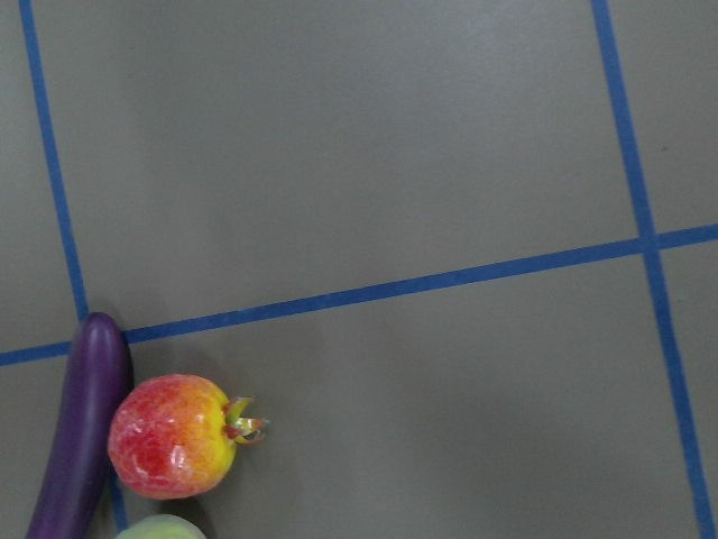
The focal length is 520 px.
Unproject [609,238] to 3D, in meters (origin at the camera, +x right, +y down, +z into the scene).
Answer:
(0.152, -0.018, 0.313)

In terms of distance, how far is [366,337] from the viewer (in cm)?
33.0

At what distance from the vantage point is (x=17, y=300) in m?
0.36

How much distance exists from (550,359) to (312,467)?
16.5cm

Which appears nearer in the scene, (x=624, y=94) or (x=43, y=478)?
(x=624, y=94)

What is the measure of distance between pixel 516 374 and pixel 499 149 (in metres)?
0.14

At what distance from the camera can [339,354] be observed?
0.33 m

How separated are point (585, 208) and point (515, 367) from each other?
0.11 m

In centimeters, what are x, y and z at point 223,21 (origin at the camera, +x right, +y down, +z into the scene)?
(-8.9, -16.2, 34.0)

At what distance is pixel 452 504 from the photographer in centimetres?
32.5

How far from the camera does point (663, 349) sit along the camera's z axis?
310 millimetres

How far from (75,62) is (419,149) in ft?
0.79

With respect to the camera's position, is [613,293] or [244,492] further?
[244,492]

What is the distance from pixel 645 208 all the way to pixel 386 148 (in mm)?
161

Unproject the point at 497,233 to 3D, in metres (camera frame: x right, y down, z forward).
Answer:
(0.086, -0.021, 0.321)

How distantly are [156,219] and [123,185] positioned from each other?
3.2 centimetres

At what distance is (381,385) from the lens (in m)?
0.33

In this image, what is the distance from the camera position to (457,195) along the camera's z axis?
32.4 cm

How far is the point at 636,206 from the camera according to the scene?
1.020ft

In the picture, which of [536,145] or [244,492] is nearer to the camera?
[536,145]

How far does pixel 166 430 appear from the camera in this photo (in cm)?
29.4
